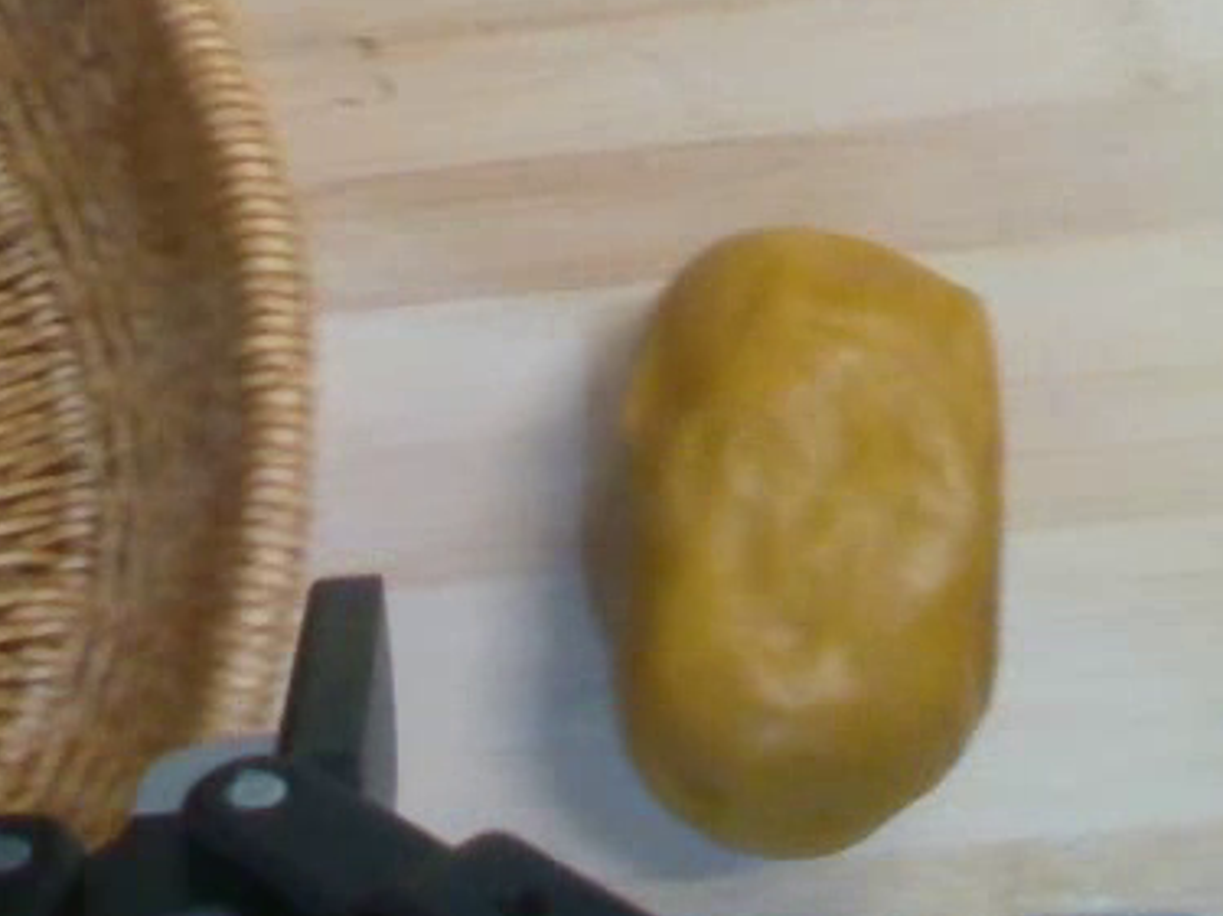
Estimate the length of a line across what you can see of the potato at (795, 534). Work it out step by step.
True span ≈ 9.3 cm
Edge pixels: (795, 229), (795, 858)
Span in pixels = 858 - 229 = 629 px
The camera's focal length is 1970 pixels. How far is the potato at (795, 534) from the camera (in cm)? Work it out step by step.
Distance = focal length × true span / span in pixels = 1970 × 9.3 / 629 = 29.1 cm
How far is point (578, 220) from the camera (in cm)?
34.0
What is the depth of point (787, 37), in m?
0.35
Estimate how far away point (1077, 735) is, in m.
0.32
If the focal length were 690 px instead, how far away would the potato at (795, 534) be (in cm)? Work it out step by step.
Distance = focal length × true span / span in pixels = 690 × 9.3 / 629 = 10.2 cm
